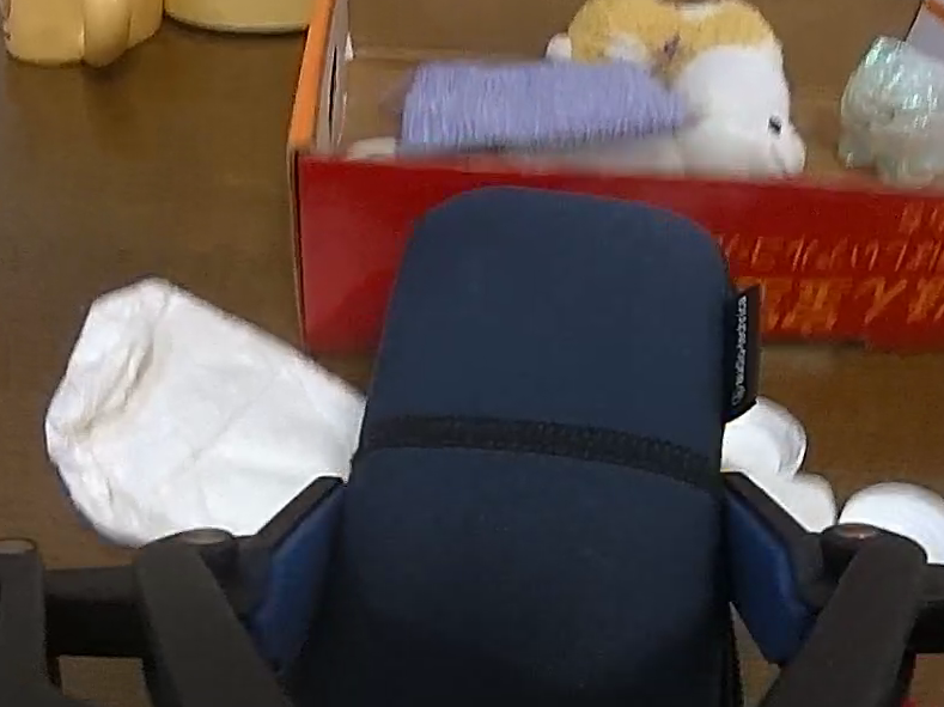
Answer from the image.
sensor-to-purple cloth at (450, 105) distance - 31.2 cm
